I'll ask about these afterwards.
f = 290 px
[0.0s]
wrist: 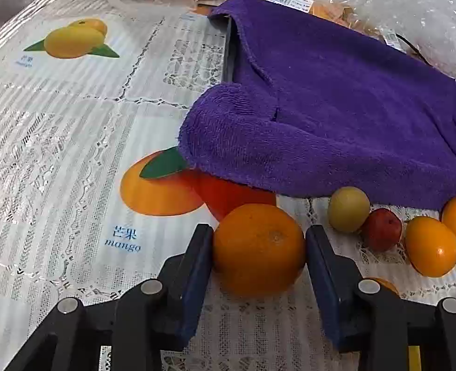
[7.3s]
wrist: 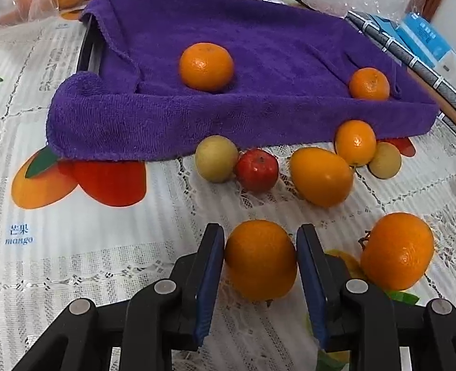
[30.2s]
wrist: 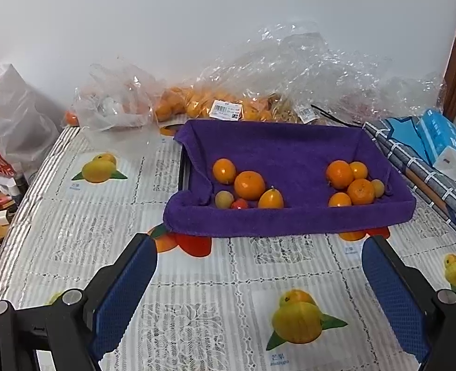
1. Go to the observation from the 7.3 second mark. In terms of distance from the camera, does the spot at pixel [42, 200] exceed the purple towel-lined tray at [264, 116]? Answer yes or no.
no
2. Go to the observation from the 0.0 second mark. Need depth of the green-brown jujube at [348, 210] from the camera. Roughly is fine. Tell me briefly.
About 141 millimeters from the camera.
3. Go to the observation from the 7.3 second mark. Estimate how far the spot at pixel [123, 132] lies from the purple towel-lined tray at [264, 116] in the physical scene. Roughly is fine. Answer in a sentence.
My estimate is 81 millimeters.
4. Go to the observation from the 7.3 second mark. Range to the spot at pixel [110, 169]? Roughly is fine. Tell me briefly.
Depth: 151 millimeters.
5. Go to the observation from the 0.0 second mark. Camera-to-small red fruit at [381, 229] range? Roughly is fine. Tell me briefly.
Close to 139 millimeters.
